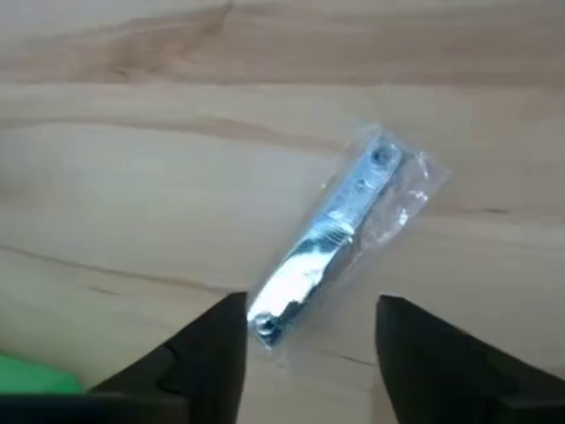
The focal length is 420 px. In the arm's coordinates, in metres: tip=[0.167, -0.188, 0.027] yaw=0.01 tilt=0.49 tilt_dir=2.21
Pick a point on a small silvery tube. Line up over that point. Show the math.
Small silvery tube: at (331, 239)
Spot straight below the gripper: (338, 291)
Offset right in the image ≈ -0.002 m
Offset up in the image ≈ 0.018 m
Image right, in the arm's axes = (cos(yaw), sin(yaw)) = (cos(0.01), sin(0.01)) = (1.000, 0.010)
Image up, in the arm's axes = (-sin(yaw), cos(yaw)) = (-0.010, 1.000)
Move = offset right × image right + offset up × image up = -0.002 × (1.000, 0.010) + 0.018 × (-0.010, 1.000) = (-0.002, 0.018) m
Target = tip + move = (0.167, -0.188) + (-0.002, 0.018) = (0.165, -0.170) m
Length of the move = √((-0.002)² + 0.018²) = 0.018 m
Lined up before the move (within 0.02 m)? 0.018 < 0.02, so yes
